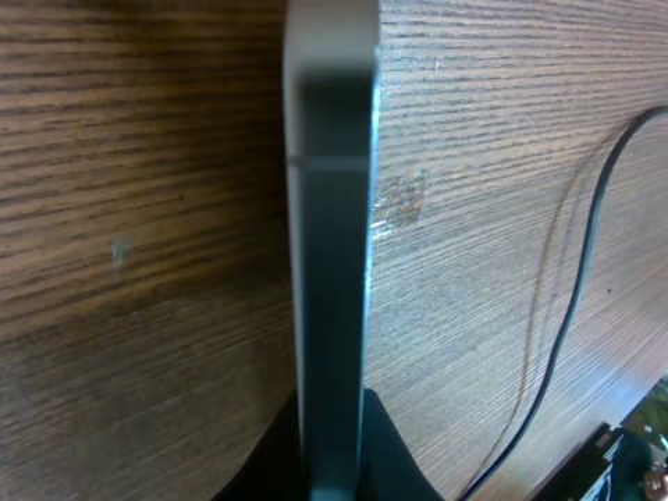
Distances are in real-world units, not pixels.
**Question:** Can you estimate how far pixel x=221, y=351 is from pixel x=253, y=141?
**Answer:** About 5.1 centimetres.

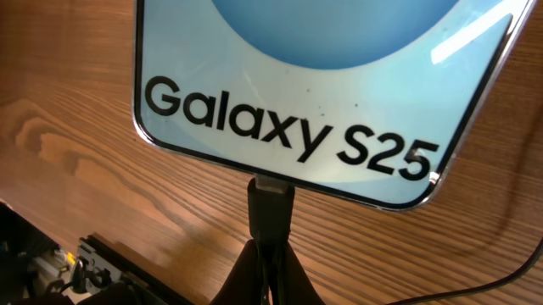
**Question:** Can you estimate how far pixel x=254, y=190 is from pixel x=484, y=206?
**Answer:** About 22.9 centimetres.

